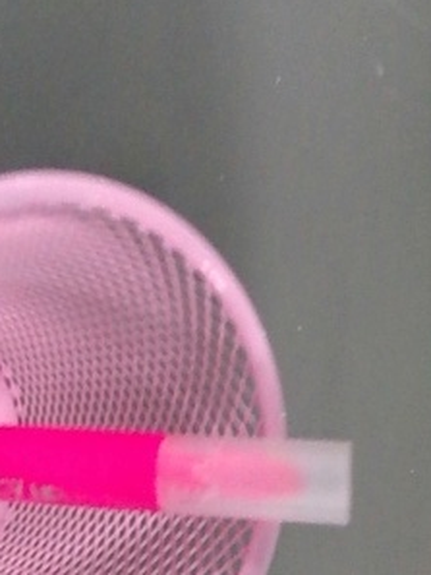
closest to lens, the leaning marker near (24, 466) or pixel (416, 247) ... leaning marker near (24, 466)
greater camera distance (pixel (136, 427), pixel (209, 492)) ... pixel (136, 427)
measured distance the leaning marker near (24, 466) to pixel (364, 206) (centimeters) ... 25.2
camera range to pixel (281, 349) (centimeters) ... 29.8
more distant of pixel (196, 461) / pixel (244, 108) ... pixel (244, 108)
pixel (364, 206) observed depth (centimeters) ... 35.2
